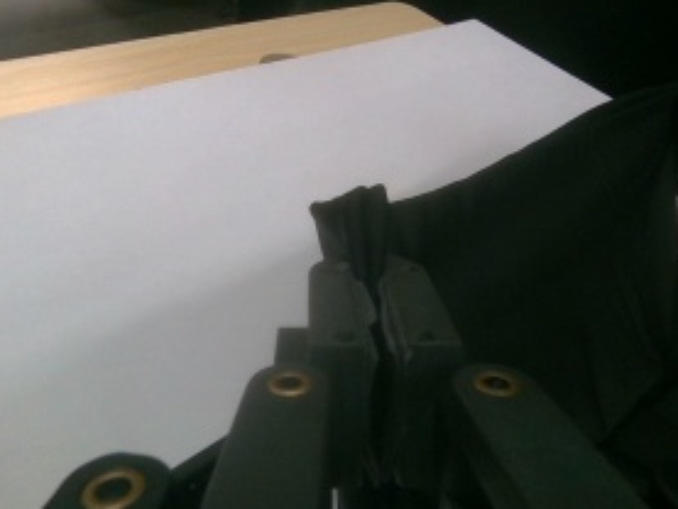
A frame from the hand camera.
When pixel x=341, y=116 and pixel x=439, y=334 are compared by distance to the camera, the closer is pixel x=439, y=334.
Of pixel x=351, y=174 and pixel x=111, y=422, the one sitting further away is pixel x=351, y=174.
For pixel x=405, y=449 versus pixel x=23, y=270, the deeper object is pixel x=23, y=270.
